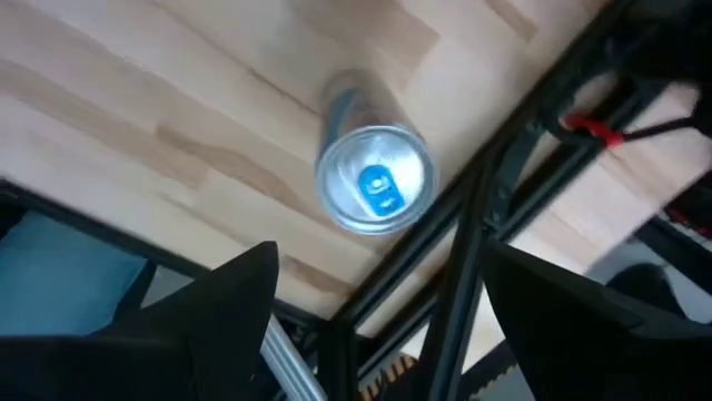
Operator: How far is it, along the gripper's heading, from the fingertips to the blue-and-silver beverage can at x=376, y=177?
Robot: ~52 millimetres
